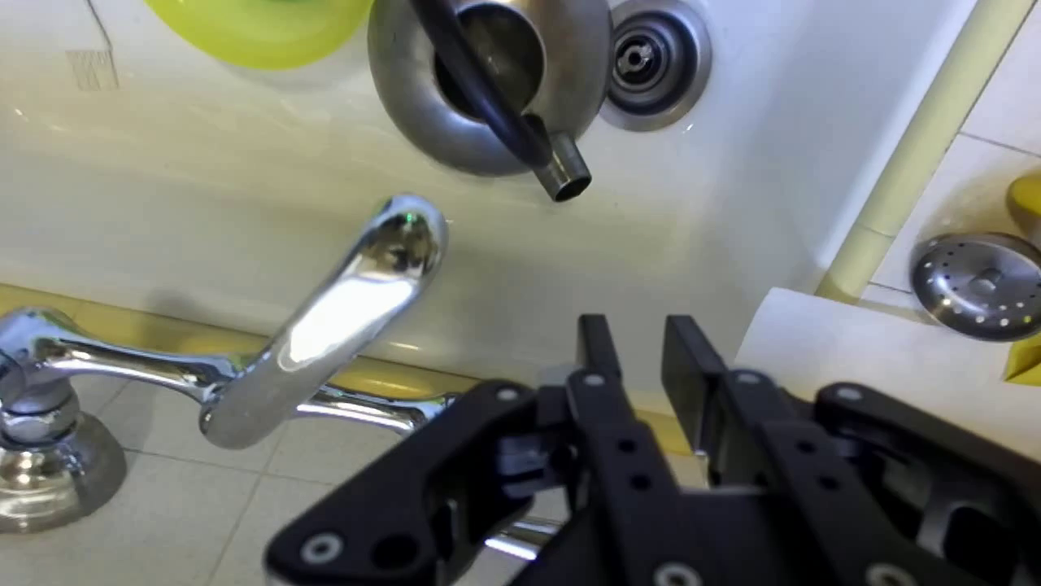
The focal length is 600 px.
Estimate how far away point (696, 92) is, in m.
0.533
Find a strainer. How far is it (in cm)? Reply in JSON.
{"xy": [979, 284], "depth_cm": 39.2}
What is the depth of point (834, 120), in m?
0.440
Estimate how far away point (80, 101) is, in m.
0.511
